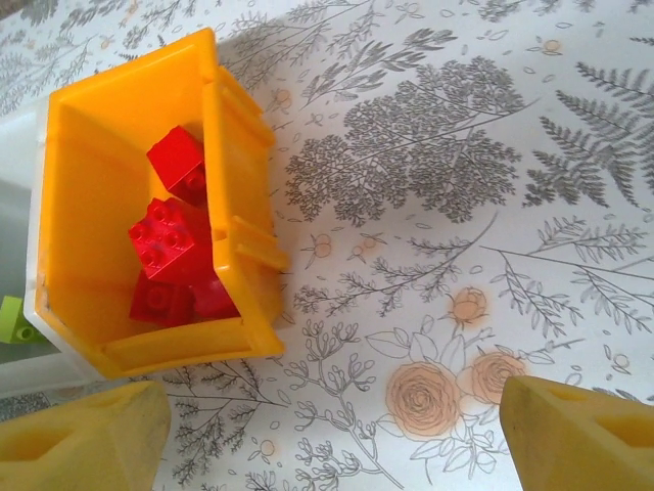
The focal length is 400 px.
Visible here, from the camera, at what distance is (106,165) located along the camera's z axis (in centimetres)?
27.0

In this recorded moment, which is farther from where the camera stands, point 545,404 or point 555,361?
point 555,361

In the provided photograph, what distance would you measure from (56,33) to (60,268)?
1.033ft

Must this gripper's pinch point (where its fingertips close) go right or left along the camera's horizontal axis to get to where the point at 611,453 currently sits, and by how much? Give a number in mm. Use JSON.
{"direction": "right", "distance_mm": 41}

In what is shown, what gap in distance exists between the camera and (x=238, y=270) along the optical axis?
187 millimetres

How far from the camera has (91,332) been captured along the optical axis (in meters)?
0.231

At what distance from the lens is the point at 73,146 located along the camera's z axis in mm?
248

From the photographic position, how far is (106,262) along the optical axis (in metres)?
0.253

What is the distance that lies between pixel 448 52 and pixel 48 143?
0.841 ft

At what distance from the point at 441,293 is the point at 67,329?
8.26 inches

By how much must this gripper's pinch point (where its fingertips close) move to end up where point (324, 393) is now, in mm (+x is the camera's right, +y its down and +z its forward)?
(-4, 51, 139)

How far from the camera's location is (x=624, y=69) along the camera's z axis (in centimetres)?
21.9

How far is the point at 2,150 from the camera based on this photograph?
0.282 meters

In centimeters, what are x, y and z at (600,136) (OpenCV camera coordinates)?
(14.7, -5.9, 21.5)

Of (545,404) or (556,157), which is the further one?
(556,157)

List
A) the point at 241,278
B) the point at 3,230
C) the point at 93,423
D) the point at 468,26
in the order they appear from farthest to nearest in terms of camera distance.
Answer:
the point at 3,230 → the point at 468,26 → the point at 241,278 → the point at 93,423

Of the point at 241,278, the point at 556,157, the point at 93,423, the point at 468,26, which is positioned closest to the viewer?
the point at 93,423

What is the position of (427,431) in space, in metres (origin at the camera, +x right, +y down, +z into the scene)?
(0.052, 0.099, 0.211)

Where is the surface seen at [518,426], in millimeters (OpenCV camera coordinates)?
(41, 40, 86)

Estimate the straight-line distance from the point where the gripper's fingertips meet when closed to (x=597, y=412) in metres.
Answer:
0.052

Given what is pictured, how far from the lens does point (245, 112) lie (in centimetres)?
23.6

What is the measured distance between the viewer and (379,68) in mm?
269

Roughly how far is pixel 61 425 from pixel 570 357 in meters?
0.212

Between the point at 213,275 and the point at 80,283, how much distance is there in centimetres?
7.8

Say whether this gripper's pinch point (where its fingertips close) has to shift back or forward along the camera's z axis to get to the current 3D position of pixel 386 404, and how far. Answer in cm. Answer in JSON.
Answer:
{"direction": "forward", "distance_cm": 12.7}

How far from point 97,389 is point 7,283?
114mm
